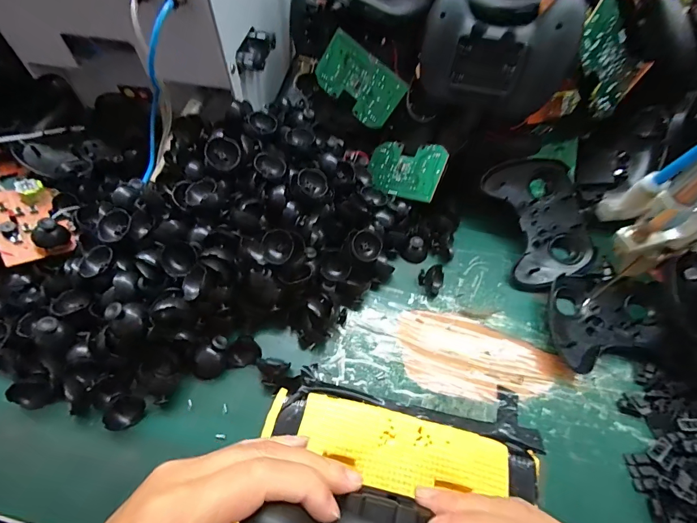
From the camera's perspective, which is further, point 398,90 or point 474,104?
point 398,90

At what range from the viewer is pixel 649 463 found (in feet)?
0.869

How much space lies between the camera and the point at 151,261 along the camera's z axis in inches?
11.20

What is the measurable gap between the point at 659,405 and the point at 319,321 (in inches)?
10.96

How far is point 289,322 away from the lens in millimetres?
306

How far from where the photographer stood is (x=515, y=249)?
14.22 inches

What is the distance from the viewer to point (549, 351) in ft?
1.024

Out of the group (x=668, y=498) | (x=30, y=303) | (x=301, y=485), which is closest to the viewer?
(x=301, y=485)

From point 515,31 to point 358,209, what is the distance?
19.0cm

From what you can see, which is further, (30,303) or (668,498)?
(30,303)

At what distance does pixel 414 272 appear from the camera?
0.352 m

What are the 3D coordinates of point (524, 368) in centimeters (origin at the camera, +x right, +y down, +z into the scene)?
(14.8, 9.0, 30.5)

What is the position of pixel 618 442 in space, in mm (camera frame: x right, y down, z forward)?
(206, 138, 276)

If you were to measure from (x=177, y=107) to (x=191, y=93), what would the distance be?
0.021 meters

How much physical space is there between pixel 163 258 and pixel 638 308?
0.413 meters

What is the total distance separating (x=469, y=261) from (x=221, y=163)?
24.8 cm

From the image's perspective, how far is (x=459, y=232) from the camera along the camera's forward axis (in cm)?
37.3

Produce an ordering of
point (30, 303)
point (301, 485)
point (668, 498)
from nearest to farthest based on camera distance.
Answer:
point (301, 485) → point (668, 498) → point (30, 303)

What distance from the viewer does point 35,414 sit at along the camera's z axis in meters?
0.274

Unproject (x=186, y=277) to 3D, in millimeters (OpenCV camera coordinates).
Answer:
(-124, 12, 278)

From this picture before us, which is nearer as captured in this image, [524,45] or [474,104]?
[524,45]

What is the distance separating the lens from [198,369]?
28.8cm

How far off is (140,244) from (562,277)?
36.6 centimetres
